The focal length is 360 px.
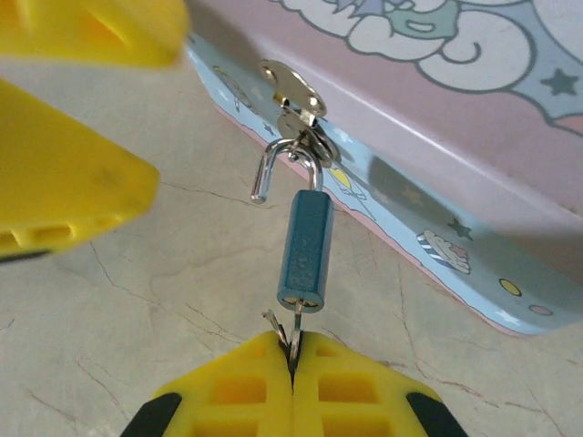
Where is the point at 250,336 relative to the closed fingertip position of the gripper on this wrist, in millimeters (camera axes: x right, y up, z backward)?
(-15, -7, -37)

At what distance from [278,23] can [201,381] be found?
0.255 feet

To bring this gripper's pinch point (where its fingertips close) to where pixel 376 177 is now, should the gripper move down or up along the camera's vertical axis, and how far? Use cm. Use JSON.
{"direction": "up", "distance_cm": 4.6}

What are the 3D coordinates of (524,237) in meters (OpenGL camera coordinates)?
(0.042, -0.003, -0.063)

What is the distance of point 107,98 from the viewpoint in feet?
0.662

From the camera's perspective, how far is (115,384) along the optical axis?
0.436 feet

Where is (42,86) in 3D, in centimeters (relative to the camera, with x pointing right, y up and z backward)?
(-15.2, 8.3, -22.0)

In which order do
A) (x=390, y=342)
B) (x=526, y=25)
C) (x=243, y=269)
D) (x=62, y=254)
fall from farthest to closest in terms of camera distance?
(x=62, y=254), (x=243, y=269), (x=390, y=342), (x=526, y=25)

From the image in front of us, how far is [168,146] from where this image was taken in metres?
0.177

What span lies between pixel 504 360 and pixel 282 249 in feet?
0.270

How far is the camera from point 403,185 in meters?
0.083

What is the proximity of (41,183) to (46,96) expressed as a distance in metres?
0.161

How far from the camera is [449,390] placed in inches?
4.34

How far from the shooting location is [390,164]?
0.079 m

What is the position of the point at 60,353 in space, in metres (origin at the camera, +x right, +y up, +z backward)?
(-0.091, -0.054, -0.143)

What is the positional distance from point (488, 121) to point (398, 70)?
0.020 meters

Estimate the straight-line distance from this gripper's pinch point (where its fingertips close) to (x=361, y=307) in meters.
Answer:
0.041

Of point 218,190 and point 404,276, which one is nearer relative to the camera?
point 404,276

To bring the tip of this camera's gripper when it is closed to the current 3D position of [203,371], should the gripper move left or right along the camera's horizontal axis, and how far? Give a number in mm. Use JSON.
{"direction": "left", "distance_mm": 18}

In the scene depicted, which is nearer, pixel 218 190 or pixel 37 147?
pixel 37 147

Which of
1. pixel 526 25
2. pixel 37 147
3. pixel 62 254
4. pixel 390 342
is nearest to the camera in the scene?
pixel 526 25

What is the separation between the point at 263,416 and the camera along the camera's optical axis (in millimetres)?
58

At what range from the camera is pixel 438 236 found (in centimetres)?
9.1

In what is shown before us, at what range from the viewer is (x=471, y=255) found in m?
0.085

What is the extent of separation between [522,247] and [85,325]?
154mm

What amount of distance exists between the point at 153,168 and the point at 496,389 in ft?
0.409

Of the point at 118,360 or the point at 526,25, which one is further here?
the point at 118,360
